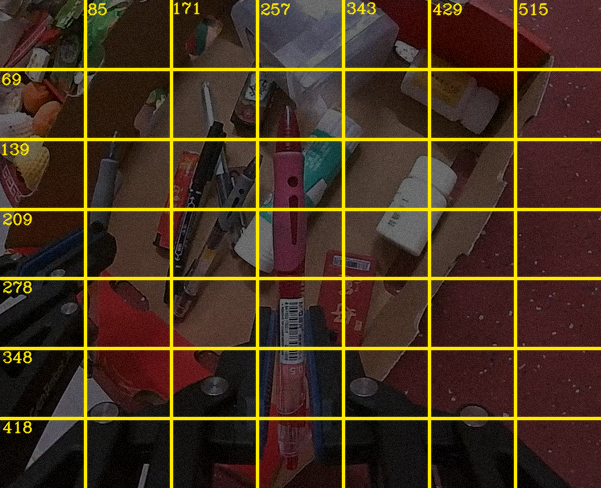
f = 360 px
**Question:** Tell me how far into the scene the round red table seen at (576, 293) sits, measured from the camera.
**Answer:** approx. 21.2 centimetres

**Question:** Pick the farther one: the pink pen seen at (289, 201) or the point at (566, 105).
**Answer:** the point at (566, 105)

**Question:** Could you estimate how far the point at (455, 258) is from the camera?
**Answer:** approx. 15.4 centimetres

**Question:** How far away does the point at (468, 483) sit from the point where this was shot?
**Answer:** approx. 5.0 centimetres

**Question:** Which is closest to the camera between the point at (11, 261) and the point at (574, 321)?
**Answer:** the point at (11, 261)

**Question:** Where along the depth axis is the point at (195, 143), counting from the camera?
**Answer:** approx. 25.8 centimetres

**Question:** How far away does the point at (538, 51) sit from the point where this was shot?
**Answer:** approx. 13.9 centimetres

